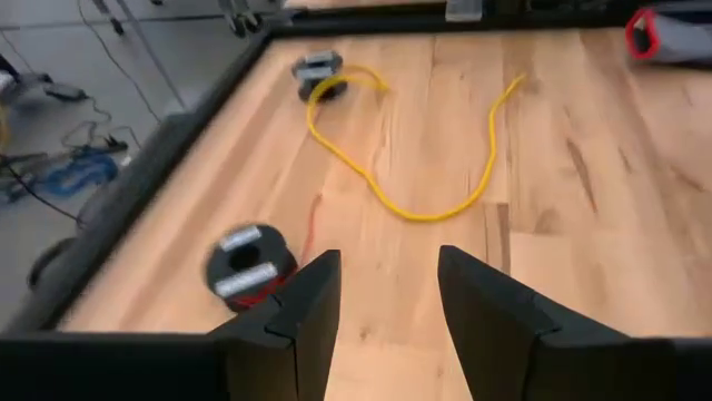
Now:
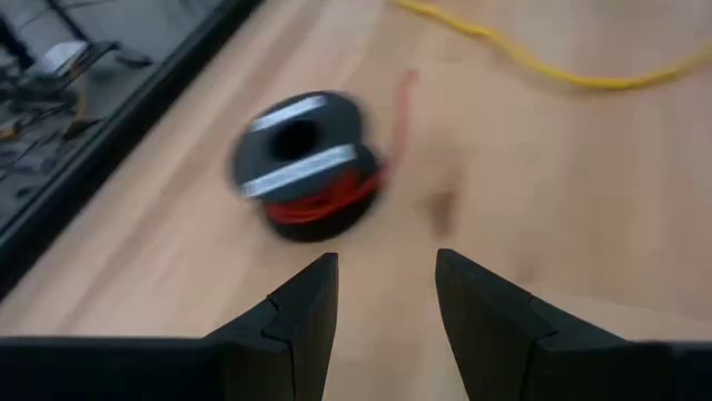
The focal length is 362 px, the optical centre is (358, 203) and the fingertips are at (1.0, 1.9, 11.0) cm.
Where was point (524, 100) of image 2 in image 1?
[379, 225]
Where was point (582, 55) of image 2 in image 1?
[413, 193]
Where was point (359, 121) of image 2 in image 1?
[282, 247]
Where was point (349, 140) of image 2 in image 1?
[277, 258]
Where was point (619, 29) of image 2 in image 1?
[435, 176]
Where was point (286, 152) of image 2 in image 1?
[239, 263]
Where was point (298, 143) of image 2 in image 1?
[247, 257]
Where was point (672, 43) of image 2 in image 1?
[458, 191]
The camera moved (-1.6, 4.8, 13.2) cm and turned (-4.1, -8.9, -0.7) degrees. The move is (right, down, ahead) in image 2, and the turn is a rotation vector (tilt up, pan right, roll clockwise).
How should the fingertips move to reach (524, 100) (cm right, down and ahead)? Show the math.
Match in image 1: (379, 225)
Lens distortion: small
Without the rotation = (379, 225) rotated by (4.1, 8.9, 0.7) degrees = (436, 200)
Shift in y = 200 - 100 = 100 px
Pixels from centre = 200 - 203 = -3 px
Depth = (focal length * move down - pixels from centre * move ahead) / shift = (362 * 4.8 - (-3) * 13.2) / 100 = (1737.6 - (-39.6)) / 100 = 1777.2 / 100 = 17.8 cm
Right of the camera = (x - centre x) * depth / focal length = (524 - 358) * 17.8 / 362 = 8.2 cm
Down from the camera = (y - centre y) * depth / focal length = (100 - 203) * 17.8 / 362 = -5.1 cm
Offset = (right, down, depth) - fingertips = (8.2, -5.1, 17.8) - (1.0, 1.9, 11.0) = (7.2, -7.0, 6.8) cm
Would closing now pinch that exact spot? no
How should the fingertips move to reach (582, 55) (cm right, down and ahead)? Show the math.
Match in image 1: (413, 193)
Lens distortion: small
Without the rotation = (413, 193) rotated by (4.1, 8.9, 0.7) degrees = (473, 167)
Shift in y = 167 - 55 = 112 px
Pixels from centre = 167 - 203 = -36 px
Depth = (focal length * move down - pixels from centre * move ahead) / shift = (362 * 4.8 - (-36) * 13.2) / 112 = (1737.6 - (-475.2)) / 112 = 2212.8 / 112 = 19.8 cm
Right of the camera ~ 12.4 cm
Down from the camera ~ -8.3 cm
Offset = (right, down, depth) - fingertips = (12.4, -8.3, 19.8) - (1.0, 1.9, 11.0) = (11.4, -10.2, 8.8) cm
Would closing now pinch that exact spot? no
